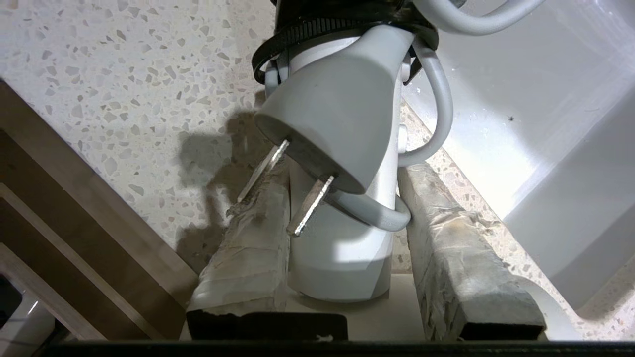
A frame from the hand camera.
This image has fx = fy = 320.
**Which is nearer in depth, the surface at (574, 207) or the surface at (482, 100)?**
the surface at (574, 207)

**Roughly how far is the surface at (150, 106) from the surface at (544, 88) in the actual scene?**
35.4cm

**Estimate, in the real 3D scene, the distance from the surface at (560, 114) to the surface at (482, 100).**
8.5cm

**Need depth of the surface at (549, 139) from the camera.**
31.7cm

**For this image, determine the depth of the surface at (150, 106).**
14.0cm

**What is the depth value of the surface at (544, 88)?**
31.6cm

